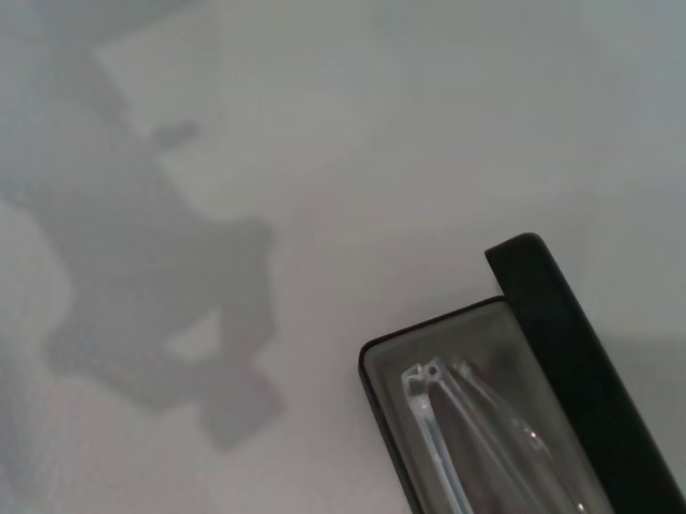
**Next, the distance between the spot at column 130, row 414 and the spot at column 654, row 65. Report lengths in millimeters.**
I get 292 mm.

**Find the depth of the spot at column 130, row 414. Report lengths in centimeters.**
It's 23.7 cm away.

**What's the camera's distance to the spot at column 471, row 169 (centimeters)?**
Depth: 29.3 cm.

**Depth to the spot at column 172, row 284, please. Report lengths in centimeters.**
Estimated at 26.0 cm.

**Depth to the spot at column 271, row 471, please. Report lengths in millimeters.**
Estimated at 232 mm.

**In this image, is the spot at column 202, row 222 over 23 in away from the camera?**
No.

